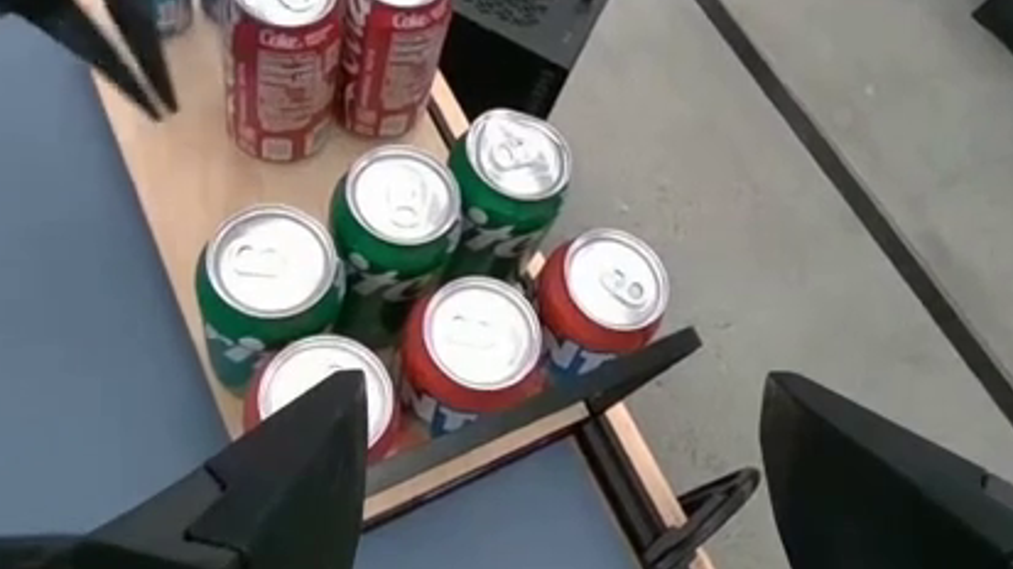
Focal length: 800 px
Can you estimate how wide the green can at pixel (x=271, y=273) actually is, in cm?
I'd estimate 7.0 cm.

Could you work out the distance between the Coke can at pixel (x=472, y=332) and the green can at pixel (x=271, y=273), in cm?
approx 9.2 cm

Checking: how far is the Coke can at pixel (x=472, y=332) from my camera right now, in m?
0.357 m.

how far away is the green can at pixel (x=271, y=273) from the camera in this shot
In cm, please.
34.4 cm or so.

